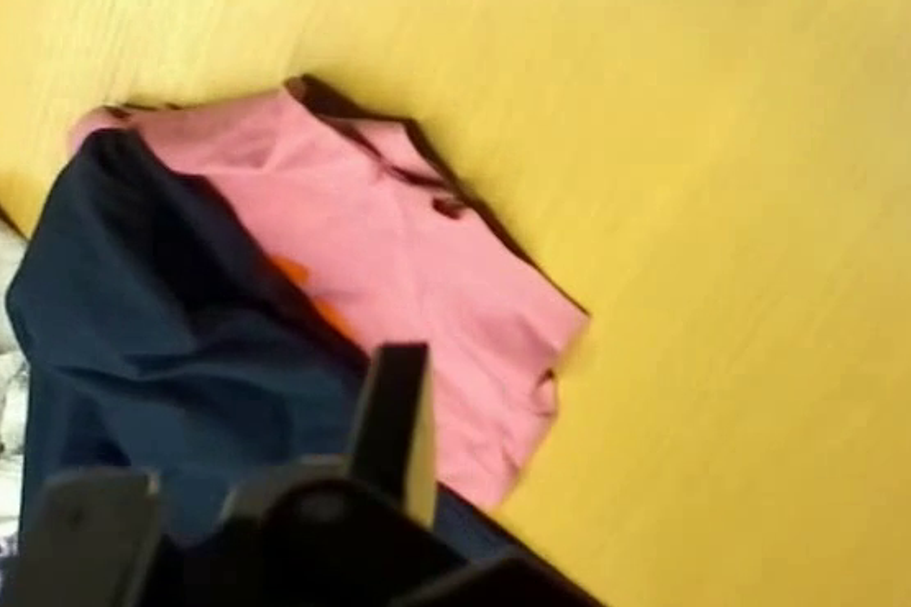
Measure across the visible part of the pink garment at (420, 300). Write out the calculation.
Real size ≈ 20.7 cm
Endpoints: (205, 105), (551, 420)
Size in pixels = sqrt((551 - 205)^2 + (420 - 105)^2) = 468 px
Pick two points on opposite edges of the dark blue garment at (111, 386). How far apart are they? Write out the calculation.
Real size ≈ 14.0 cm
Endpoints: (23, 467), (260, 252)
Size in pixels = sqrt((260 - 23)^2 + (467 - 252)^2) = 320 px
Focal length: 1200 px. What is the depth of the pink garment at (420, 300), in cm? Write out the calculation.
Depth = focal length * real size / size in pixels = 1200 * 20.7 / 468 = 53.1 cm
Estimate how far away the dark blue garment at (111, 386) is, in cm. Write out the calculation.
Depth = focal length * real size / size in pixels = 1200 * 14.0 / 320 = 52.5 cm
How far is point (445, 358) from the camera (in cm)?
54.2
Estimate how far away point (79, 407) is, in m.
0.518
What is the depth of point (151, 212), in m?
0.513
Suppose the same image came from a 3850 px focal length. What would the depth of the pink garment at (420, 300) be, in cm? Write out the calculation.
Depth = focal length * real size / size in pixels = 3850 * 20.7 / 468 = 170.3 cm
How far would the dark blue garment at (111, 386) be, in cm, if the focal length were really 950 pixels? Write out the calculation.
Depth = focal length * real size / size in pixels = 950 * 14.0 / 320 = 41.6 cm
